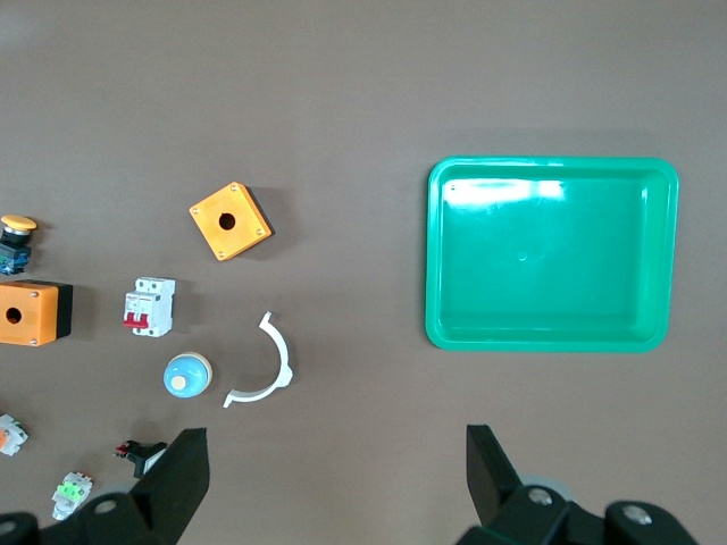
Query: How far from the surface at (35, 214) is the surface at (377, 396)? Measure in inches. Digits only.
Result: 22.1
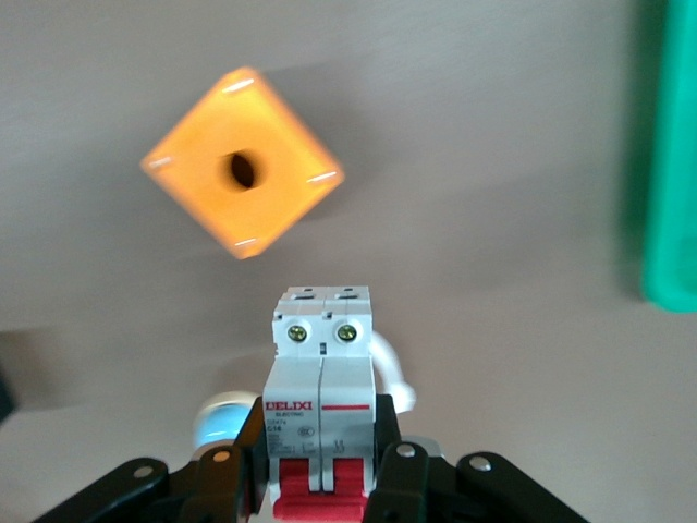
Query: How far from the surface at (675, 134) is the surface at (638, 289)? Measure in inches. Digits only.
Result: 5.2
